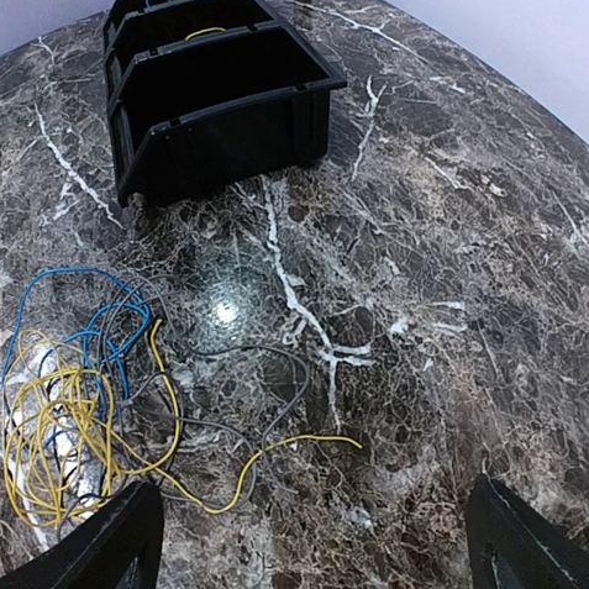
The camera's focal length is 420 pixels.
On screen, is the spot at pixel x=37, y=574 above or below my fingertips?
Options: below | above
below
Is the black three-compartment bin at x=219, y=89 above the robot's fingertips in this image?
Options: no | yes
yes
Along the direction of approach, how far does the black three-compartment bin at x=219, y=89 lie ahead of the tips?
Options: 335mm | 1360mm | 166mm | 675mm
335mm
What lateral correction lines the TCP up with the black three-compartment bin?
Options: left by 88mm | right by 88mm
left by 88mm
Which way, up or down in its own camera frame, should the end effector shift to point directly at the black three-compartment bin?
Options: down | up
up
